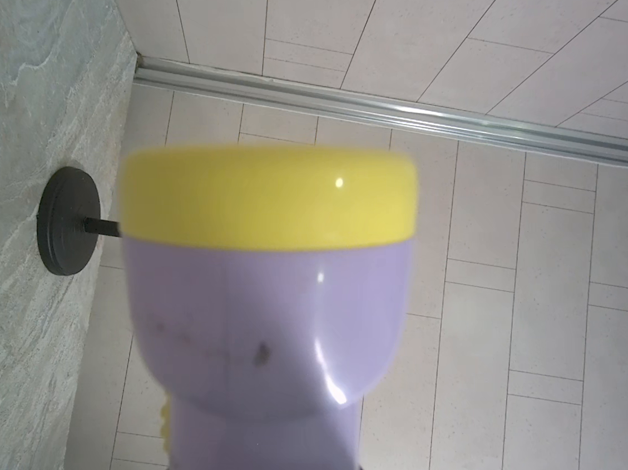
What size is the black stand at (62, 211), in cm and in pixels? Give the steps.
Real size ≈ 10.1 cm
Opposite edges: (46, 182), (89, 260)
Size in the image = √((89 − 46)² + (260 − 182)²) = 89 px
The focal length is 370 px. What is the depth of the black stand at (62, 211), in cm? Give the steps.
Depth = focal length × real size ÷ size in the image = 370 × 10.1 ÷ 89 = 42.0 cm
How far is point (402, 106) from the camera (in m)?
0.62
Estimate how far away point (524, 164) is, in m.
0.65
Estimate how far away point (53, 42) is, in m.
0.35
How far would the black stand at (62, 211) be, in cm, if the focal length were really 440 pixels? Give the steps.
Depth = focal length × real size ÷ size in the image = 440 × 10.1 ÷ 89 = 49.9 cm
